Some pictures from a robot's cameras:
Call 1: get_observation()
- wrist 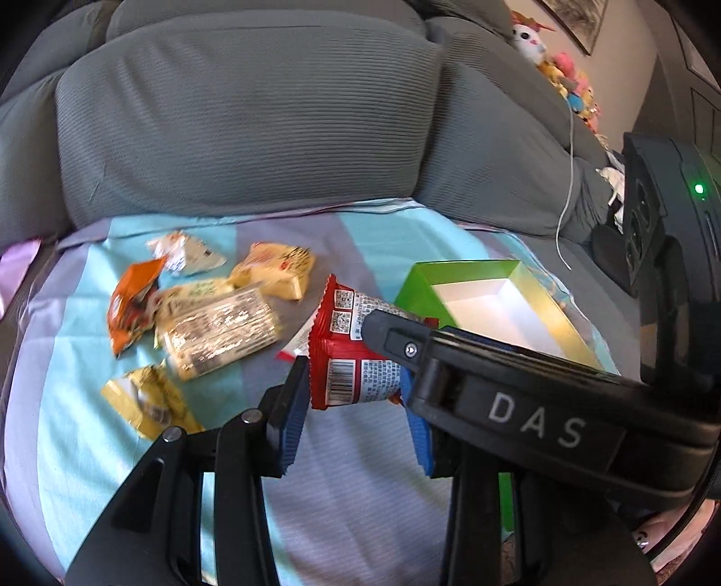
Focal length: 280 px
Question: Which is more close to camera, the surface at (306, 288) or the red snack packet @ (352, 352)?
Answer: the red snack packet @ (352, 352)

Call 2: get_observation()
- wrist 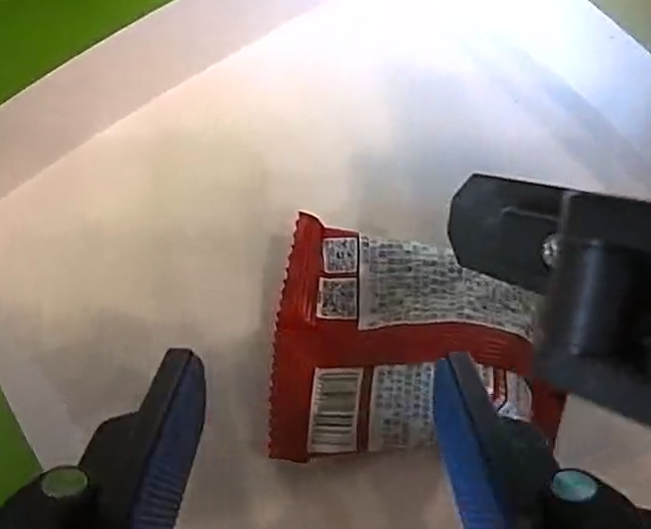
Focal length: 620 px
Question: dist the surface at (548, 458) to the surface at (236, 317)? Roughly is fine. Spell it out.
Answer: ten centimetres

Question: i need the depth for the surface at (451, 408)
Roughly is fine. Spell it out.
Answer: eleven centimetres

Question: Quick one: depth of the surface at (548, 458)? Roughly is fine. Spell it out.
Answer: nine centimetres

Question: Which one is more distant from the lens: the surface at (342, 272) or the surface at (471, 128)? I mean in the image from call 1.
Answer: the surface at (471, 128)

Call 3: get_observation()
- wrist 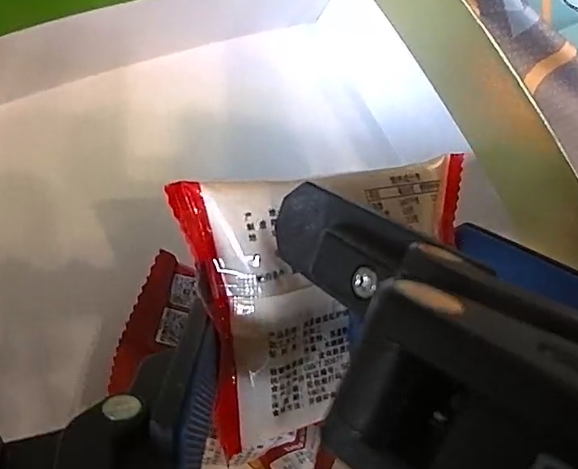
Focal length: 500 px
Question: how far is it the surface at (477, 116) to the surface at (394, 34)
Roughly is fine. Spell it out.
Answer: five centimetres

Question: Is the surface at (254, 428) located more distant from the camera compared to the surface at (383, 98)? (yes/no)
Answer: no

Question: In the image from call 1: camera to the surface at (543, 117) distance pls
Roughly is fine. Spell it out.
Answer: fifty-eight centimetres

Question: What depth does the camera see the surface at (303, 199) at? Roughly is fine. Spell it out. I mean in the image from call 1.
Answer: forty-one centimetres

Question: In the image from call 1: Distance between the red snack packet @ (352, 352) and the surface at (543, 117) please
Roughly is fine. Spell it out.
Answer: ninety-three centimetres

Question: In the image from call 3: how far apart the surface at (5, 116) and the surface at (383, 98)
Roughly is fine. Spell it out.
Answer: fifteen centimetres

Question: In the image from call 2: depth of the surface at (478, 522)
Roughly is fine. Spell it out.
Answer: eight centimetres

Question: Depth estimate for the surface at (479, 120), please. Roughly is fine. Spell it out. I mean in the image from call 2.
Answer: nineteen centimetres

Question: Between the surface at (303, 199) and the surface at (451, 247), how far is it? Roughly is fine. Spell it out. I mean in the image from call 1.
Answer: twenty-six centimetres

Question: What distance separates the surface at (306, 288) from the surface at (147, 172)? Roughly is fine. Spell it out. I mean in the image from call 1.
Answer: twenty-nine centimetres

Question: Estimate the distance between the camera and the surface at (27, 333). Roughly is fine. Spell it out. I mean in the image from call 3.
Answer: thirteen centimetres

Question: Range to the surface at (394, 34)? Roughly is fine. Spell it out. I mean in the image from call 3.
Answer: eighteen centimetres

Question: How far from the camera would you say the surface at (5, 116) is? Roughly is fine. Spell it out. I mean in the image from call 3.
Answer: fifteen centimetres

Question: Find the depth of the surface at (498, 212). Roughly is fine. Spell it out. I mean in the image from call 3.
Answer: seventeen centimetres

